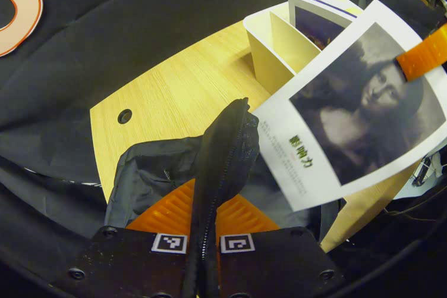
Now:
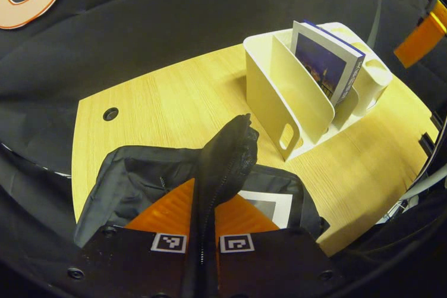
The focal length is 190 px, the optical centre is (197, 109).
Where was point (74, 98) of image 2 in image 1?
[84, 108]
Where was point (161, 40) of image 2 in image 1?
[158, 34]
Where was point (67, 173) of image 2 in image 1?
[95, 181]
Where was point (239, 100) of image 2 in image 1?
[248, 78]
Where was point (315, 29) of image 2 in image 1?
[309, 0]
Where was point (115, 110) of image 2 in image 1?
[127, 111]
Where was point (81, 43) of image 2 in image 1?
[78, 52]
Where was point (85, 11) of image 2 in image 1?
[74, 21]
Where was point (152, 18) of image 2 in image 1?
[143, 14]
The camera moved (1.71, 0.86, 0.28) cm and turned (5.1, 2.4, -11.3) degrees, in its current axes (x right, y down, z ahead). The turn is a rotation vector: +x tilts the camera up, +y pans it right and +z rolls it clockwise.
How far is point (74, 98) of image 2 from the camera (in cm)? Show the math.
In image 1: (84, 108)
Lens distortion: too large to triangulate
Depth ≈ 63.1 cm
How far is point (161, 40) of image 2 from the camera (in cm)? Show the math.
In image 1: (158, 34)
Lens distortion: too large to triangulate
Depth ≈ 55.5 cm
